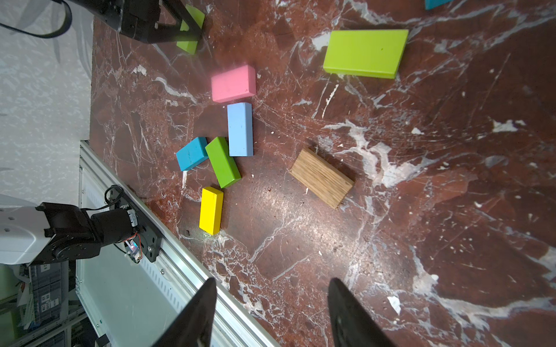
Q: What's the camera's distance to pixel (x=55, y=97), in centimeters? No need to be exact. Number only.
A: 48
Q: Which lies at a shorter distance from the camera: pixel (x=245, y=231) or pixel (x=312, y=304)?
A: pixel (x=312, y=304)
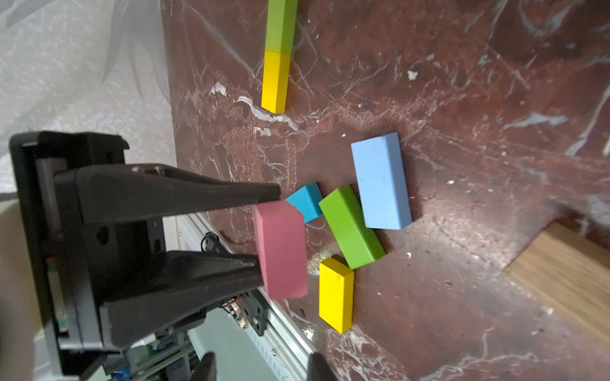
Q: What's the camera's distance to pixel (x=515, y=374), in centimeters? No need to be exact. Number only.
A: 19
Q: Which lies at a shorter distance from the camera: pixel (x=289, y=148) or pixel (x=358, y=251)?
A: pixel (x=358, y=251)
